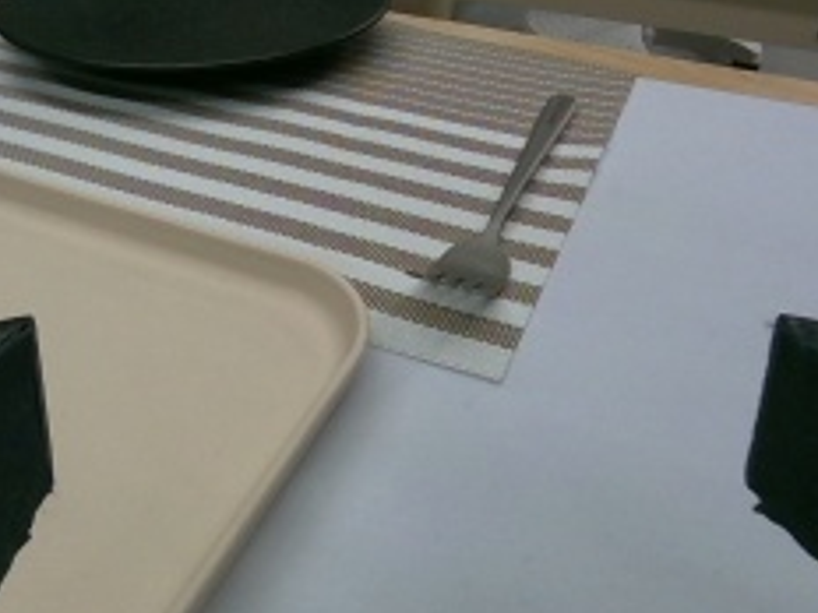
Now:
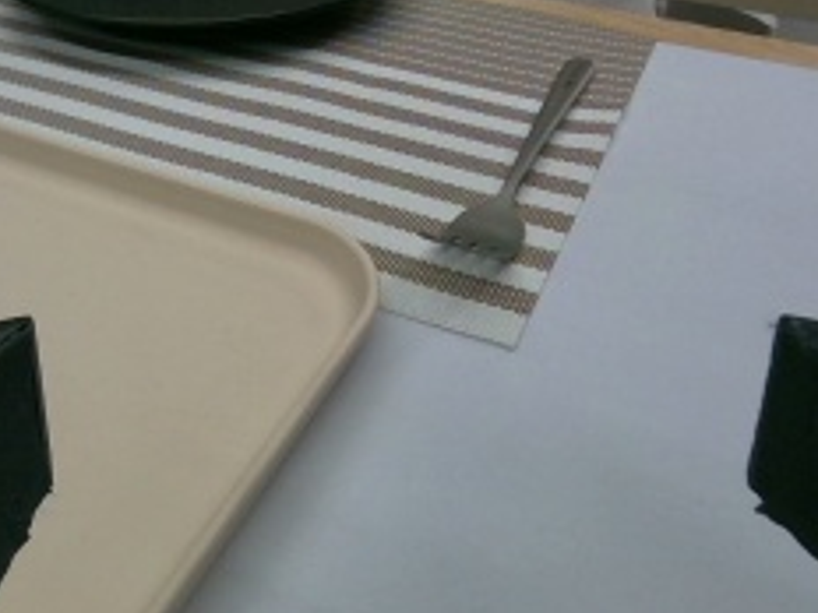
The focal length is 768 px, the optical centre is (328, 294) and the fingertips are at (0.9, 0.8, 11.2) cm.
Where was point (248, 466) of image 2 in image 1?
[244, 501]
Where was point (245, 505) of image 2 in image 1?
[242, 538]
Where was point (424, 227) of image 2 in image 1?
[413, 265]
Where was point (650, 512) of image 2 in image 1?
[642, 533]
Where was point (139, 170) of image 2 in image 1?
[132, 211]
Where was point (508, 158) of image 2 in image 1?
[493, 195]
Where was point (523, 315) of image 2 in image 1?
[509, 349]
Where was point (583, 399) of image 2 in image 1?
[570, 430]
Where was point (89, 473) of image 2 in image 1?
[88, 507]
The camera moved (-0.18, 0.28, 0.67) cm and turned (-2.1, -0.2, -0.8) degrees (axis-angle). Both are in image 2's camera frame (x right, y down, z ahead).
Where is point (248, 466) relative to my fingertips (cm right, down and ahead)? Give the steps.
Same point in image 1: (244, 501)
Lens distortion: small
With the camera's turn undone = (244, 501) rotated by (2.1, 0.2, 0.8) degrees = (245, 470)
Disparity in y = 470 − 466 = 4 px, too small to triangulate
Depth ≈ 15.8 cm
Right of the camera = (x − centre x) × depth ÷ focal length = (248 − 328) × 15.8 ÷ 768 = -1.6 cm
Down from the camera = (y − centre y) × depth ÷ focal length = (466 − 294) × 15.8 ÷ 768 = 3.5 cm
From the fingertips = (right, down, depth) − fingertips = (-1.6, 3.5, 15.8) − (0.9, 0.8, 11.2) = (-2.5, 2.7, 4.6) cm
Between the fingers? no
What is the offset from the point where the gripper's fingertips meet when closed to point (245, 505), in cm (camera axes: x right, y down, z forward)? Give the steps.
Same point in image 1: (242, 538)
Lens distortion: small
With the camera's turn undone = (242, 538) rotated by (2.1, 0.2, 0.8) degrees = (242, 506)
Disparity in x = 242 − 245 = -3 px, too small to triangulate
Depth ≈ 15.4 cm
Right of the camera = (x − centre x) × depth ÷ focal length = (245 − 328) × 15.4 ÷ 768 = -1.7 cm
Down from the camera = (y − centre y) × depth ÷ focal length = (505 − 294) × 15.4 ÷ 768 = 4.2 cm
From the fingertips = (right, down, depth) − fingertips = (-1.7, 4.2, 15.4) − (0.9, 0.8, 11.2) = (-2.6, 3.4, 4.2) cm
Between the fingers? no
